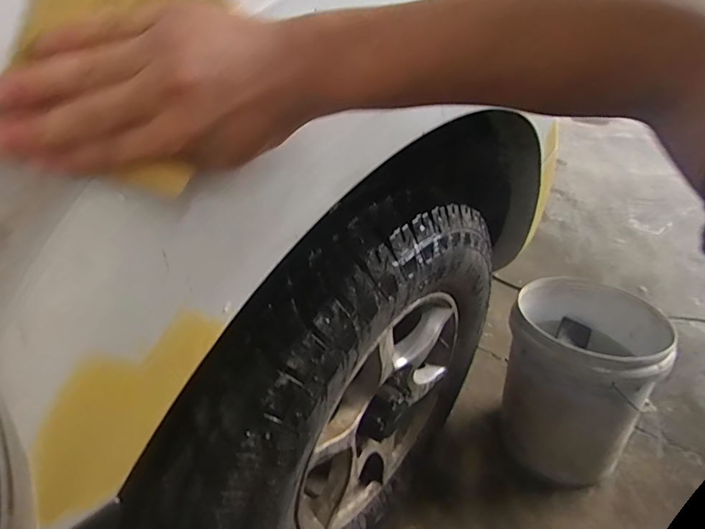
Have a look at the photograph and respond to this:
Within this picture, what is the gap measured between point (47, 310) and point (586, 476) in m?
1.16

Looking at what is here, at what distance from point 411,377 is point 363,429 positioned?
0.452 ft

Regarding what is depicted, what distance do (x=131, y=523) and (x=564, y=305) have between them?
3.408 ft

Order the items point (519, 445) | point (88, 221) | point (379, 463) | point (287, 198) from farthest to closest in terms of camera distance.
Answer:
point (519, 445)
point (379, 463)
point (287, 198)
point (88, 221)

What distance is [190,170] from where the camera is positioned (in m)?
0.29

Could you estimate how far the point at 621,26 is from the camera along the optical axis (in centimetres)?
26.7

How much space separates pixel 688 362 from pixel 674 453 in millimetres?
445

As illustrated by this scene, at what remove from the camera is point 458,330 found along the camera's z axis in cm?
92.9

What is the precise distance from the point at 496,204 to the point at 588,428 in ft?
1.82

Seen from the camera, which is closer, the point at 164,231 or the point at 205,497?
the point at 164,231

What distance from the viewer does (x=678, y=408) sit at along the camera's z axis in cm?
130.6

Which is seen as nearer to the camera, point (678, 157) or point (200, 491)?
point (678, 157)

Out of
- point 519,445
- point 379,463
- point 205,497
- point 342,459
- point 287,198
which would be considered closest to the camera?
point 287,198

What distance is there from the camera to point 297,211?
1.187ft

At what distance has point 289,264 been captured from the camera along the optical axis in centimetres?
54.5

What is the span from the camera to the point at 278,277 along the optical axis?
535 millimetres

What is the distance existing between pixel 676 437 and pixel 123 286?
1.41 meters

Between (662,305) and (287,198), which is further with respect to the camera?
(662,305)

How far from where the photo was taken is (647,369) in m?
0.89

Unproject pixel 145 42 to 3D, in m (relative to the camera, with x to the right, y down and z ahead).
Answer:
(-0.109, -0.117, 0.251)

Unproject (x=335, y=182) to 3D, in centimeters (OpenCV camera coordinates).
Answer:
(-1.3, -6.6, 38.1)

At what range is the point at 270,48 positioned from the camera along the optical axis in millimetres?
269

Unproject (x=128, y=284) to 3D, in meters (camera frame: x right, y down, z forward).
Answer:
(-0.144, 0.013, 0.306)
